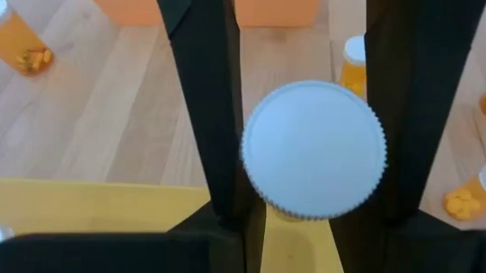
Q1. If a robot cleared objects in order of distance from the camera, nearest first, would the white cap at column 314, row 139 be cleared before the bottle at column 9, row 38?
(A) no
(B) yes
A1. B

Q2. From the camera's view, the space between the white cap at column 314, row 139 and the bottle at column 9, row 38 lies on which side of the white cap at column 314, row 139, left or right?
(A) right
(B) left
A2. B

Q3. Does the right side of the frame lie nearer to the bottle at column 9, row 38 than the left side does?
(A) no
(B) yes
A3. A

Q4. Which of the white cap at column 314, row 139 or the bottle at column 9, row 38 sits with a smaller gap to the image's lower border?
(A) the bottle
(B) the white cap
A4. B

